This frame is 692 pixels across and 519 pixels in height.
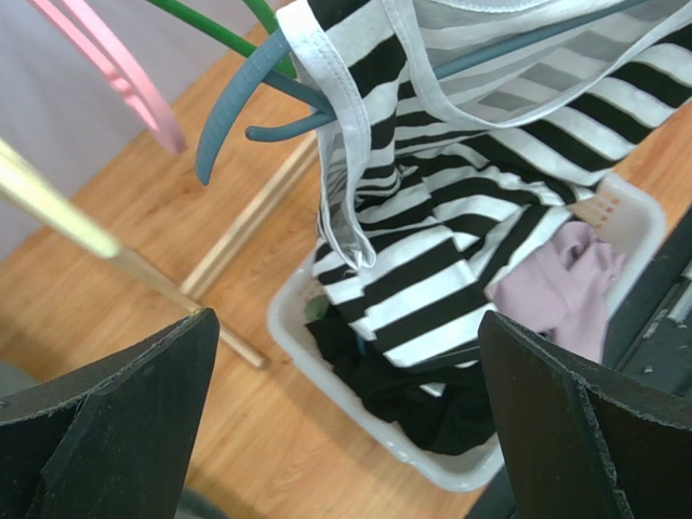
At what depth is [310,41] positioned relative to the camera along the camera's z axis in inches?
6.61

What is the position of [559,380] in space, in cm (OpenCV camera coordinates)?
(4.3, 2.4, 9.2)

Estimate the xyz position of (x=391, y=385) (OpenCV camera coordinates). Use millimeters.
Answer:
(39, 106, 392)

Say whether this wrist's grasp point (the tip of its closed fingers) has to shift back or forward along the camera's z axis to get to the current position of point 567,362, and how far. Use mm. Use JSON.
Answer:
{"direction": "back", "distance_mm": 52}

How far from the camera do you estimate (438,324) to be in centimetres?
35.2

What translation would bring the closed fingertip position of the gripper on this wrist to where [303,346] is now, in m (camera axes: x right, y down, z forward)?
(-0.043, 0.067, 0.318)

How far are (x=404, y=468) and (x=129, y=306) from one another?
0.414 m

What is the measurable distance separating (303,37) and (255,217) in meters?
0.468

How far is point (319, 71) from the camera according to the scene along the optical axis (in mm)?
177

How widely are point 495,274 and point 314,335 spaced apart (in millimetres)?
206

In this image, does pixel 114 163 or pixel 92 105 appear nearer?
pixel 92 105

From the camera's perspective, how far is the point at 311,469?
0.513 m

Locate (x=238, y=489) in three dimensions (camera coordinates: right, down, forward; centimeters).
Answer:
(-12.0, 25.7, 51.8)

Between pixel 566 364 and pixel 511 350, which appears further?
pixel 511 350

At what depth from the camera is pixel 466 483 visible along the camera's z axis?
386mm

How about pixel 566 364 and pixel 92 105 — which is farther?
pixel 92 105

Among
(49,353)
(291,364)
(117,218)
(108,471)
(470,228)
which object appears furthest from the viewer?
(117,218)

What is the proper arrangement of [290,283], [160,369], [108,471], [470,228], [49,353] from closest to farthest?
1. [108,471]
2. [160,369]
3. [470,228]
4. [290,283]
5. [49,353]

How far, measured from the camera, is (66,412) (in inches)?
2.81

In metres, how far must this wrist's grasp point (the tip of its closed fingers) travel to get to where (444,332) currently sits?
0.219

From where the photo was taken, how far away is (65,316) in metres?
0.644

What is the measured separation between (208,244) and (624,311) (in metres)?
0.528

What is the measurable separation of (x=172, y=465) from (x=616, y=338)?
0.528 meters

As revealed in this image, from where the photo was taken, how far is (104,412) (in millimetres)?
81

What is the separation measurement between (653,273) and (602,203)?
0.396 ft

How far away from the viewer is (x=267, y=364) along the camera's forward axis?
567 millimetres

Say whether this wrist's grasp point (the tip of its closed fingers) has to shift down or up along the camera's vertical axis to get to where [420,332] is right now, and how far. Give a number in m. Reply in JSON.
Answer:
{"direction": "down", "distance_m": 0.036}
